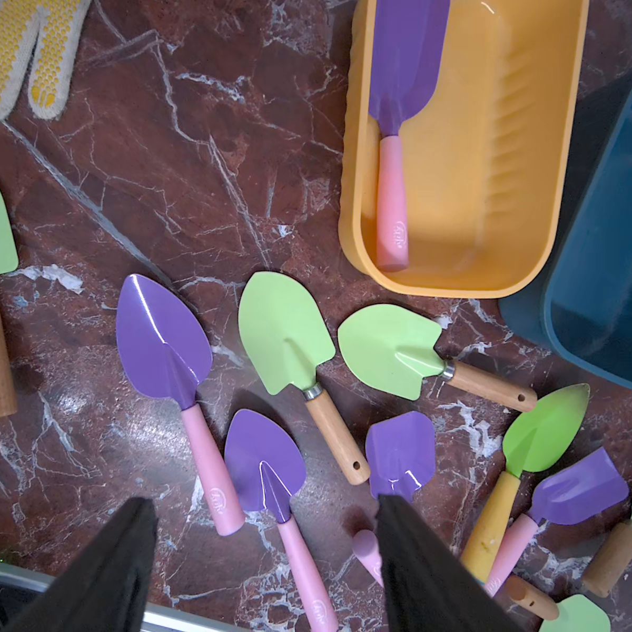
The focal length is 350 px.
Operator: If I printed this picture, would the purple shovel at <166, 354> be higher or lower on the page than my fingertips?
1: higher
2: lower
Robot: 1
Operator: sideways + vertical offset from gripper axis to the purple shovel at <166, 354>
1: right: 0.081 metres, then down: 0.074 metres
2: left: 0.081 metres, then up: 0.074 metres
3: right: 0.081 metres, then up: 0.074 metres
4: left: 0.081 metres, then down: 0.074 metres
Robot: 4
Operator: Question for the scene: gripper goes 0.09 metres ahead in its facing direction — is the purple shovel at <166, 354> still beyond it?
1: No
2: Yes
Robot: 2
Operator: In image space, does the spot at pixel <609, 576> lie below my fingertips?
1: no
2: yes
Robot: 2
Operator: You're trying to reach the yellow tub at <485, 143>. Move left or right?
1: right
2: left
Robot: 1
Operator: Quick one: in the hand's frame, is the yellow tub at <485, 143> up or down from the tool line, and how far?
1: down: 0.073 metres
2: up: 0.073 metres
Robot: 2
